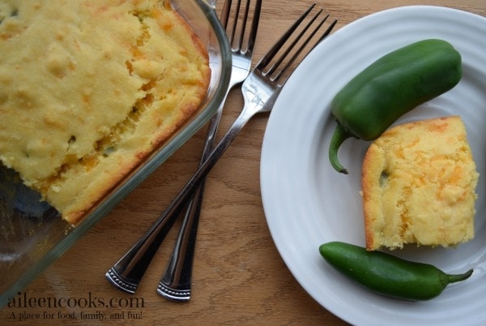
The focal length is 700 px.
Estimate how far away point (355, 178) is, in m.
0.394
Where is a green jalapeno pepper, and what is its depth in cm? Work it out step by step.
Location: (389, 272)
Edge pixels: (319, 251), (465, 279)
Size in the image = √((465 − 319)² + (279 − 251)²) = 149 px
Real size ≈ 7.9 cm
Distance from the camera = focal length × real size ÷ size in the image = 700 × 7.9 ÷ 149 = 37.1 cm
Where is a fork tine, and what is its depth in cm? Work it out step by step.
Location: (302, 45)
Edge pixels: (271, 79), (328, 15)
Size in the image = √((328 − 271)² + (79 − 15)²) = 86 px
Real size ≈ 4.8 cm
Distance from the camera = focal length × real size ÷ size in the image = 700 × 4.8 ÷ 86 = 39.1 cm
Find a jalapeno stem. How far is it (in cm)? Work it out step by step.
Location: (335, 146)
Edge pixels: (336, 170), (338, 123)
Size in the image = √((338 − 336)² + (170 − 123)²) = 47 px
Real size ≈ 2.5 cm
Distance from the camera = focal length × real size ÷ size in the image = 700 × 2.5 ÷ 47 = 37.2 cm
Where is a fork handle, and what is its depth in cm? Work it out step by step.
Location: (189, 228)
Edge pixels: (172, 299), (230, 82)
Size in the image = √((230 − 172)² + (299 − 82)²) = 225 px
Real size ≈ 12.6 cm
Distance from the camera = focal length × real size ÷ size in the image = 700 × 12.6 ÷ 225 = 39.2 cm
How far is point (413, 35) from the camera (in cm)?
38.4
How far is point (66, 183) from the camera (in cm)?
35.6
